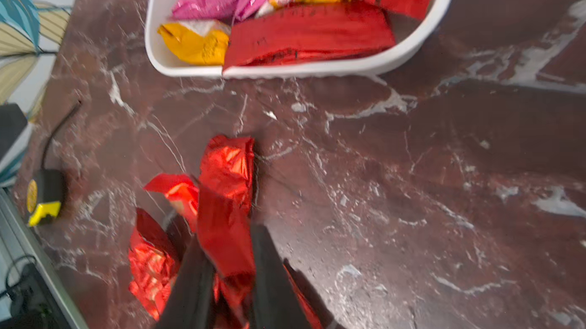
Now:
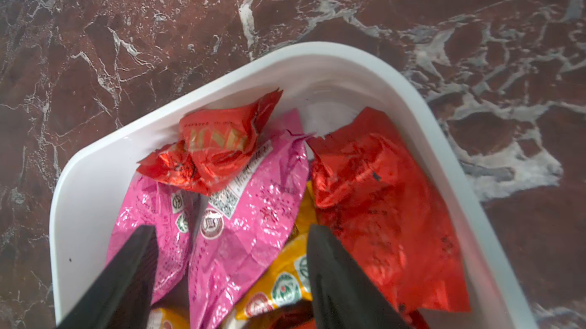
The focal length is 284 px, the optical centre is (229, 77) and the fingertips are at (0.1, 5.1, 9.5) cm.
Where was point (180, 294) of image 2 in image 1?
[229, 12]
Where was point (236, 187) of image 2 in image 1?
out of view
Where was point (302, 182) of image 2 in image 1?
out of view
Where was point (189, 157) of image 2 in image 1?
out of view
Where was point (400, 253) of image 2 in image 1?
out of view
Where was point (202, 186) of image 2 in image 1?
out of view
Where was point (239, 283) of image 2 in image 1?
out of view
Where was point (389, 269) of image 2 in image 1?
out of view
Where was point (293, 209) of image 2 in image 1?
out of view
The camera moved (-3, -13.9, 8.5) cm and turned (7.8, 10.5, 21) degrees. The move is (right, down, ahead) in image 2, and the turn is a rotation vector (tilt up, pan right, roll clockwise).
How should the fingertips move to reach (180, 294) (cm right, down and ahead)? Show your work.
In image 1: (229, 12)
Lens distortion: small, but non-square pixels can throw off triangulation
Estimated depth ≈ 19.6 cm
Right of the camera ≈ -3.4 cm
Down from the camera ≈ 14.0 cm
Offset = (right, down, depth) − fingertips = (-3.4, 14.0, 19.6) − (0.1, 5.1, 9.5) = (-3.5, 8.9, 10.1) cm
If I closed now, would that point be between the fingertips? no
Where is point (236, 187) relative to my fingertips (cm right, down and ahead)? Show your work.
In image 1: out of view, so can't triangulate
Estimated depth ≈ 15.5 cm
Right of the camera ≈ 0.4 cm
Down from the camera ≈ 5.6 cm
Offset = (right, down, depth) − fingertips = (0.4, 5.6, 15.5) − (0.1, 5.1, 9.5) = (0.3, 0.5, 6.0) cm
If I closed now, would that point be between the fingertips? no
